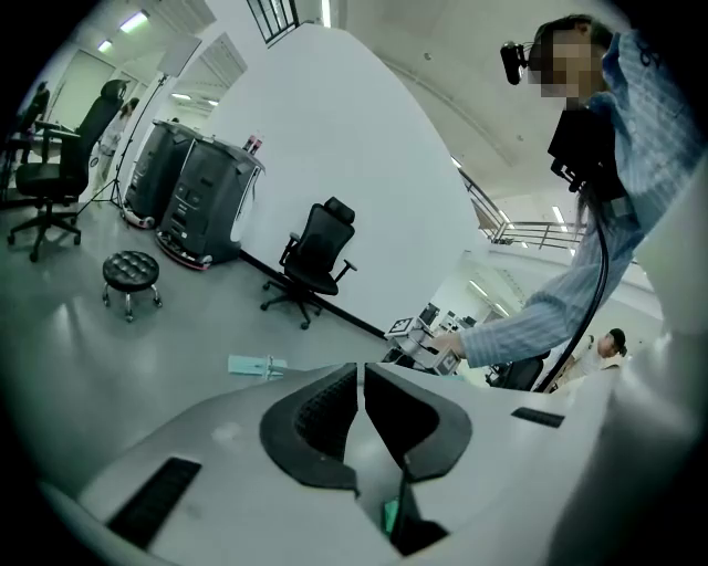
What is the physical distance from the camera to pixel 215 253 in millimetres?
1281

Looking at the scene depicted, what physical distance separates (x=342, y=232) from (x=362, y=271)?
0.51 m

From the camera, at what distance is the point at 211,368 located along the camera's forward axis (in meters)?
0.64

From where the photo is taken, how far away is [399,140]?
1520 mm

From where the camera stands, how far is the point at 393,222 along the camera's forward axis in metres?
1.81

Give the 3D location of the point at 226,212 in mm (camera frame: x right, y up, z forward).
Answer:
(-1119, 606, 1172)

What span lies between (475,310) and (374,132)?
7.21m

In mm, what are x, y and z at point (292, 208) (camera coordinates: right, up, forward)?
(-694, 818, 1685)

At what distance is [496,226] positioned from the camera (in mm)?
3366

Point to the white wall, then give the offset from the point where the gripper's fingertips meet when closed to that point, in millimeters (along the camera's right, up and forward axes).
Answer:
[333, 134], offset (-250, 1671, 1348)

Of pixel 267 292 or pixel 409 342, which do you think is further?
pixel 267 292

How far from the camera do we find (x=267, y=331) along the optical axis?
1.15 metres

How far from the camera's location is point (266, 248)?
1.79m

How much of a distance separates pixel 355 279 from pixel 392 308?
631 mm

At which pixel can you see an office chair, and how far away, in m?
(319,249), 1.677 m

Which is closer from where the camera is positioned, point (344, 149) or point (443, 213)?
point (344, 149)

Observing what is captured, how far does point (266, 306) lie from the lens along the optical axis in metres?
1.32

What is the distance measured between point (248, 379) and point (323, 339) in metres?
0.80
